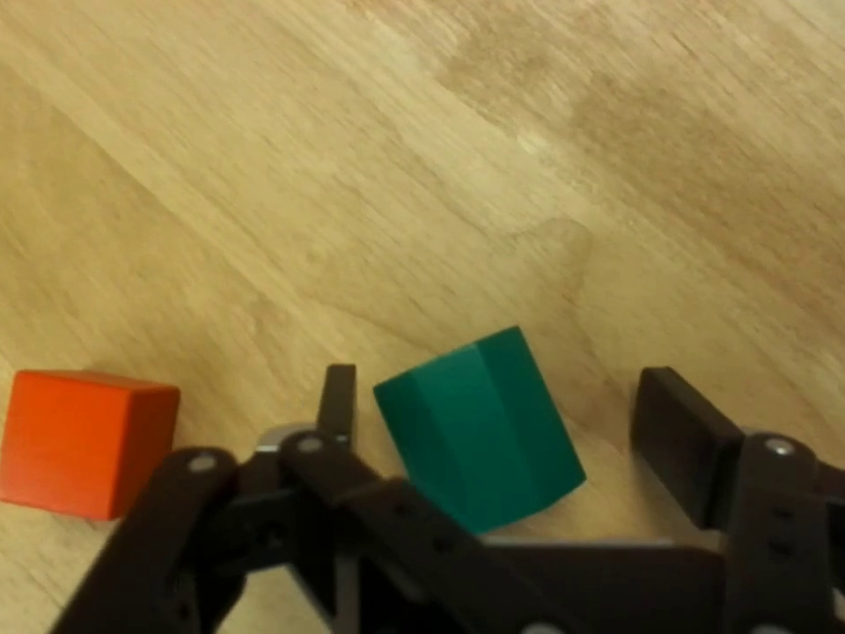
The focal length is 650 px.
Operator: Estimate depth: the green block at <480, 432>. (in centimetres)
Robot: That's 13.7 centimetres.
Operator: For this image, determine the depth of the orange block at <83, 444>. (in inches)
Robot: Close to 6.3 inches.
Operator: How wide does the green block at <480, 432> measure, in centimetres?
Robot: My estimate is 3.6 centimetres.
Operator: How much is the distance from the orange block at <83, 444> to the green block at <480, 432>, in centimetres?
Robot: 9.8 centimetres or so.
